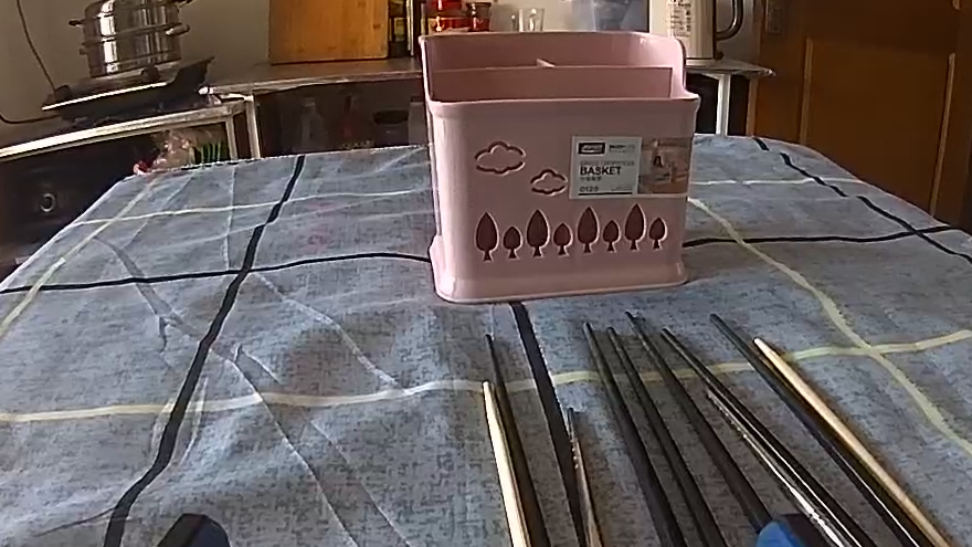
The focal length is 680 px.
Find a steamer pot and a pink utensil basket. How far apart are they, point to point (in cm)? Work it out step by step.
Steamer pot: pixel (133, 32), depth ≈ 125.6 cm
Pink utensil basket: pixel (560, 176), depth ≈ 35.3 cm
Gap in the image plane ≈ 102.6 cm
Depth gap = 125.6 - 35.3 = 90.3 cm
Distance = √(gap in the image plane² + depth gap²) = √(102.6² + 90.3²) = 136.7 cm
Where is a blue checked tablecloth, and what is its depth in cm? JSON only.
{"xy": [304, 441], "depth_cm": 25.9}
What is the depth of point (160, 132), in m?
1.319
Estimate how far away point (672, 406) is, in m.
0.280
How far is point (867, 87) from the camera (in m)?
1.483
